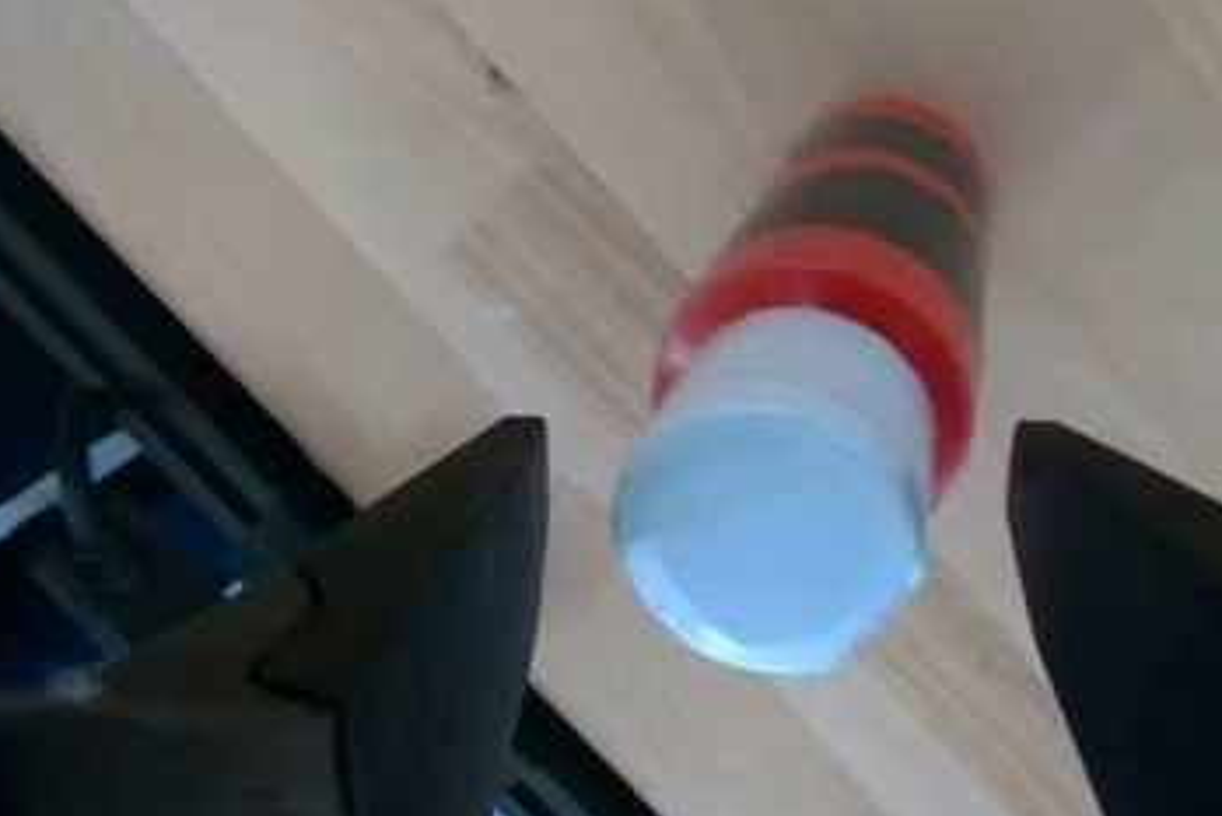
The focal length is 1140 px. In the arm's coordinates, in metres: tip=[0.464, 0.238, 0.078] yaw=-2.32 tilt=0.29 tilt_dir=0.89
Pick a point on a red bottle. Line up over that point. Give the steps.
Red bottle: at (821, 369)
Where the gripper would land: (794, 468)
Error right in the picture ≈ 0.003 m
Error up in the picture ≈ 0.014 m
Picture right, in the arm's axes = (cos(yaw), sin(yaw)) = (cos(-2.32), sin(-2.32)) = (-0.681, -0.732)
Picture up, in the arm's axes = (-sin(yaw), cos(yaw)) = (0.732, -0.681)
Move = error right · picture right + error up · picture up = 0.003 · (-0.681, -0.732) + 0.014 · (0.732, -0.681) = (0.008, -0.012) m
New position = tip + move = (0.464, 0.238) + (0.008, -0.012) = (0.472, 0.226) m
Length of the move = √(0.008² + (-0.012)²) = 0.014 m
Lined up already (within 0.02 m)? 0.014 < 0.02, so yes
